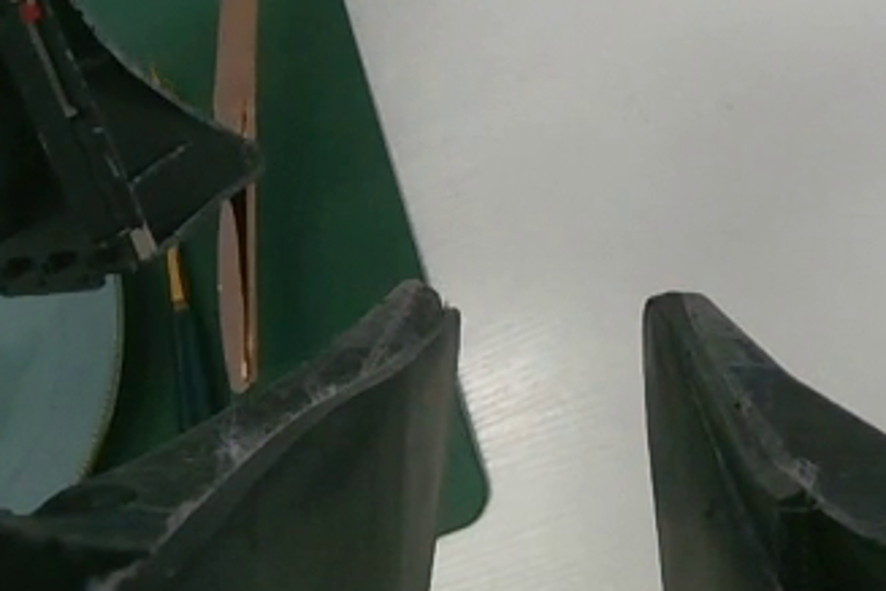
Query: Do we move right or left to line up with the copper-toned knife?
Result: left
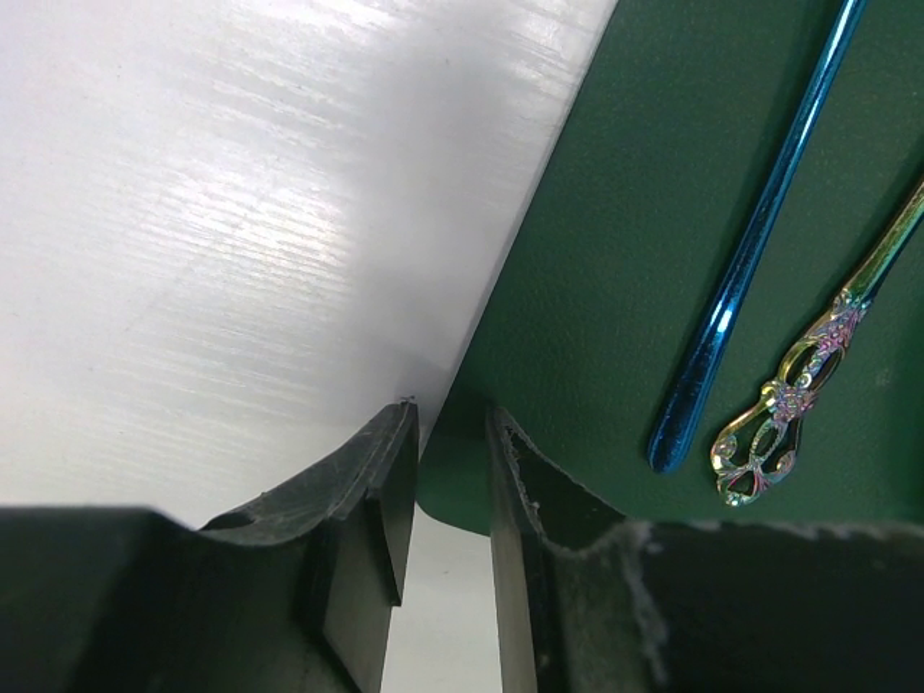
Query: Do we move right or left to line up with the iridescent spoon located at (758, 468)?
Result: right
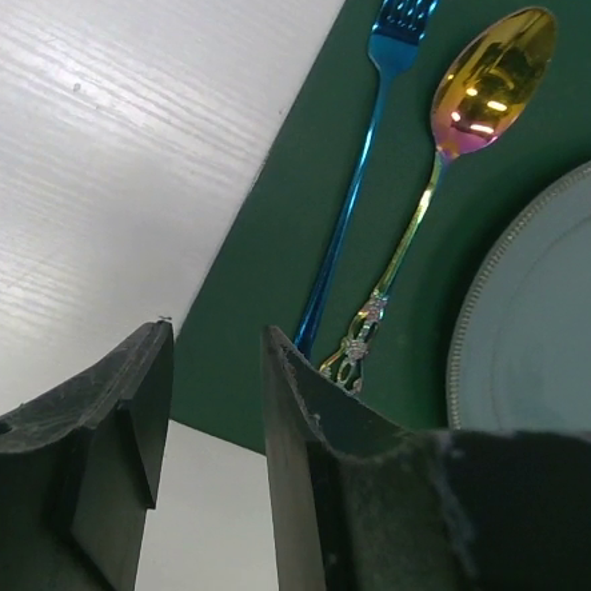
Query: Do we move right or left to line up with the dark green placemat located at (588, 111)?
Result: right
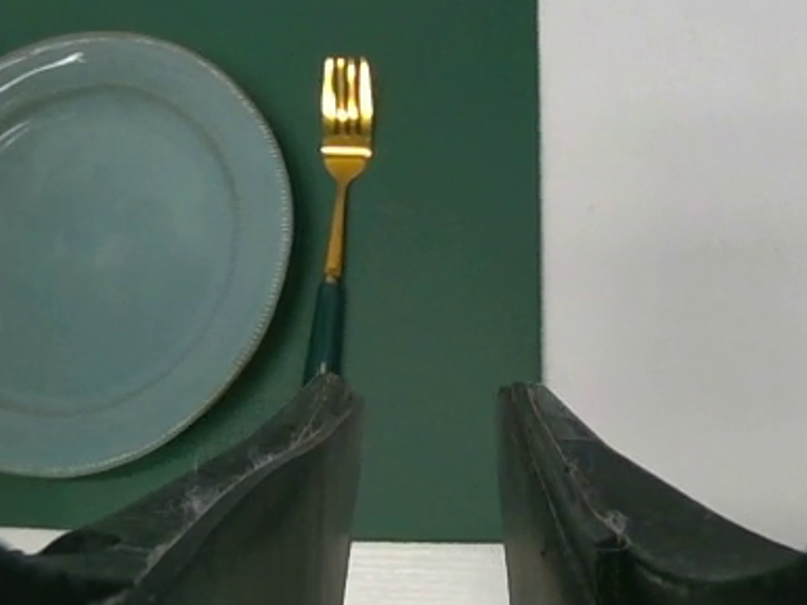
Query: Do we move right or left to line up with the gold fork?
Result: left
